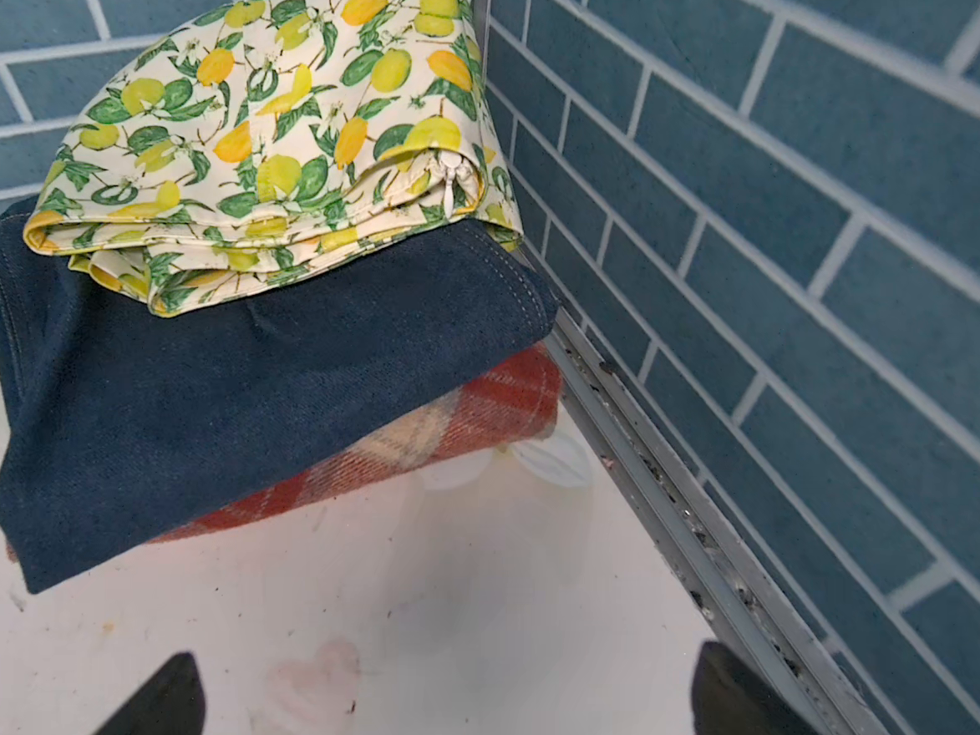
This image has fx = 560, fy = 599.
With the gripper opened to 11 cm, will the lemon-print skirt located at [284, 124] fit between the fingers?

no

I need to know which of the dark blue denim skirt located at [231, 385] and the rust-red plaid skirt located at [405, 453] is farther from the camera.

the rust-red plaid skirt

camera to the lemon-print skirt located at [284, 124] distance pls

27.7 cm

